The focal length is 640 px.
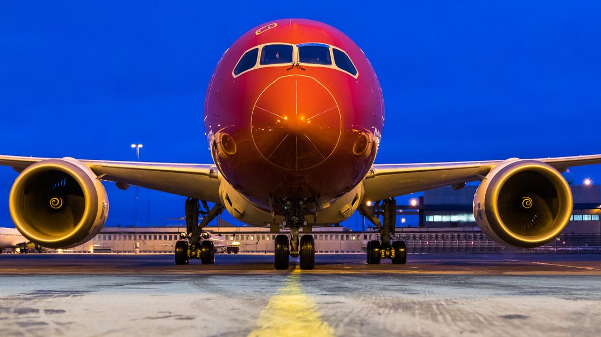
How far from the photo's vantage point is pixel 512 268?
566 inches

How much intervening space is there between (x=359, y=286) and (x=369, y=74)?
154 inches

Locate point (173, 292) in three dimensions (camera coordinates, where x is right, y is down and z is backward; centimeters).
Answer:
(-137, 133, -689)

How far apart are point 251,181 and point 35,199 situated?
523cm

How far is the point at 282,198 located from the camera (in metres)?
11.3

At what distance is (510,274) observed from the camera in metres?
10.7

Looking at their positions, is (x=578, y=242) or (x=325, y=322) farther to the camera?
(x=578, y=242)

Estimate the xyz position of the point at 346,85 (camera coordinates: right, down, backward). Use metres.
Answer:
(0.67, -1.21, -9.39)

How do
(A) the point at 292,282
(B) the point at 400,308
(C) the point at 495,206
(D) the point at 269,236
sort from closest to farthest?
(B) the point at 400,308, (A) the point at 292,282, (C) the point at 495,206, (D) the point at 269,236

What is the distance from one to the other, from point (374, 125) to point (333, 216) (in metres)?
4.39

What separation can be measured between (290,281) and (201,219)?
9.54m

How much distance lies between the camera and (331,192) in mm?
10992

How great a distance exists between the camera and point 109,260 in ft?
84.8

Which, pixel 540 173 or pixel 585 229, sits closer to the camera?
pixel 540 173

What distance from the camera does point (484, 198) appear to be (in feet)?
41.9

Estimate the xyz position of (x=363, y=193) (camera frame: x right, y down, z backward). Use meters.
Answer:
(1.48, 0.59, -14.94)

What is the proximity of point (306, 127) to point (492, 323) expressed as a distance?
4.80 m

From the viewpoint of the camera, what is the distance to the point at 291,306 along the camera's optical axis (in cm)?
540

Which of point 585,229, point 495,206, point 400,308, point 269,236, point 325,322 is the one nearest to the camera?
point 325,322

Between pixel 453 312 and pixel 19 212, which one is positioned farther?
pixel 19 212

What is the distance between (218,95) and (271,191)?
6.25ft

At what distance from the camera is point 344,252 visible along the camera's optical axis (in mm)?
54846

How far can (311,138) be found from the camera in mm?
8891
